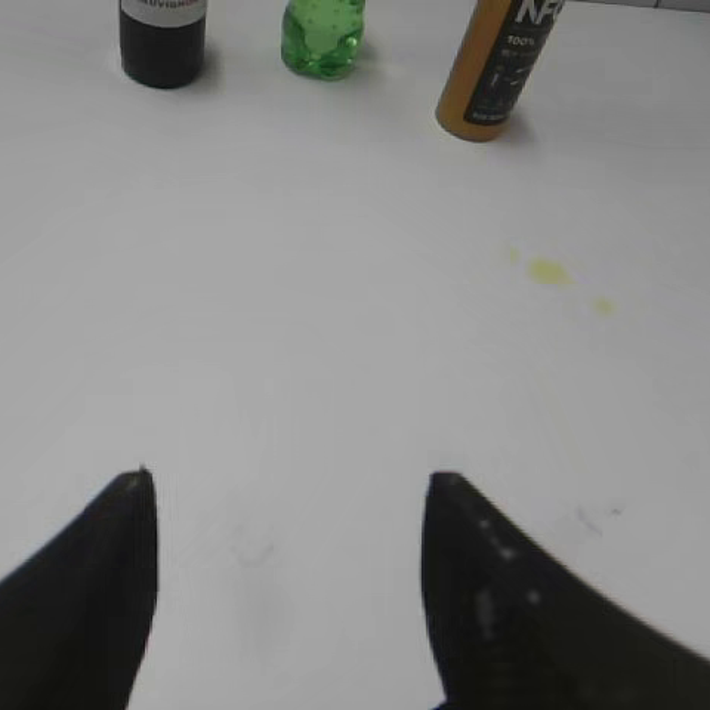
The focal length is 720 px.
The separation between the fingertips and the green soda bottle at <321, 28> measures 446 mm.
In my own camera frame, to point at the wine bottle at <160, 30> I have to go up.
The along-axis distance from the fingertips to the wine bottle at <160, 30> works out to 406 mm.
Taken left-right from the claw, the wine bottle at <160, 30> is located 80 mm to the left.
